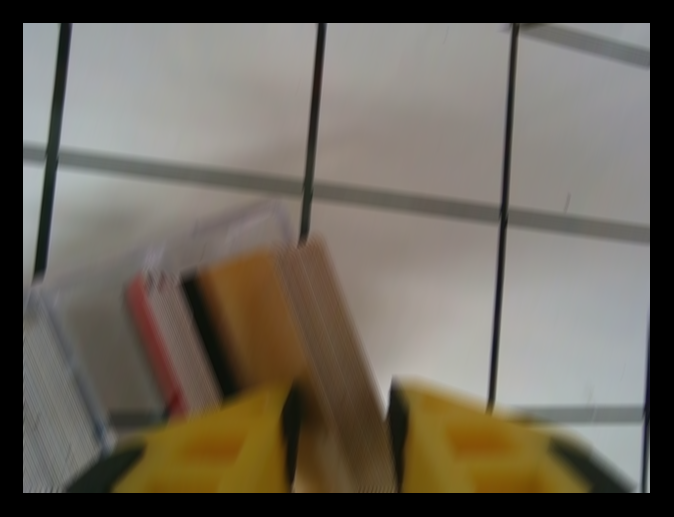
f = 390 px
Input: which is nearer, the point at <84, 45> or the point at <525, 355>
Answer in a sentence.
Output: The point at <84, 45> is nearer the lens.
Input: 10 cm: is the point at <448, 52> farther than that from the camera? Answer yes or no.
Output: yes
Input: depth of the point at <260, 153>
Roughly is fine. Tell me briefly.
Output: Somewhere near 17 cm.
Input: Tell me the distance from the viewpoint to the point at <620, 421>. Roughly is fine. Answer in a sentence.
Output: Its depth is about 21 cm.
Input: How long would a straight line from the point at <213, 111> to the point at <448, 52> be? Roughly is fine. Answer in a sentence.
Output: That's roughly 12 cm.
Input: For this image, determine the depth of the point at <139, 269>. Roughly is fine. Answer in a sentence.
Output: Its depth is about 15 cm.
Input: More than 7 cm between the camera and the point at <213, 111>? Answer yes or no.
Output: yes
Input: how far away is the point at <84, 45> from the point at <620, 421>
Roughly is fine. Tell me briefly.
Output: Close to 31 cm.
